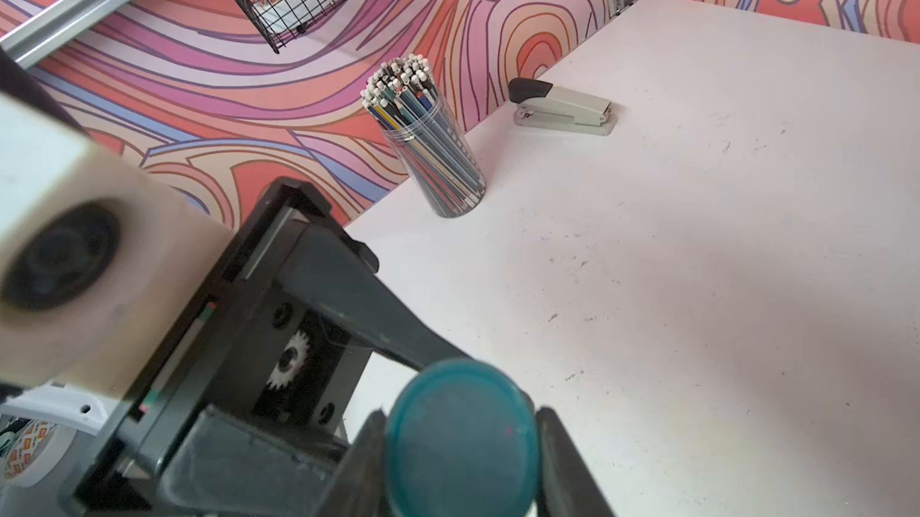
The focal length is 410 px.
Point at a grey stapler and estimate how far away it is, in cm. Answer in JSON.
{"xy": [551, 106], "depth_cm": 54.7}
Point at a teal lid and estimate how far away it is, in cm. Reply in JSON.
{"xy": [463, 453], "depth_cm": 8.1}
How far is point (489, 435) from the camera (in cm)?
8.2
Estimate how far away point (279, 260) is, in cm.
12.6
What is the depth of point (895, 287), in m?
0.303
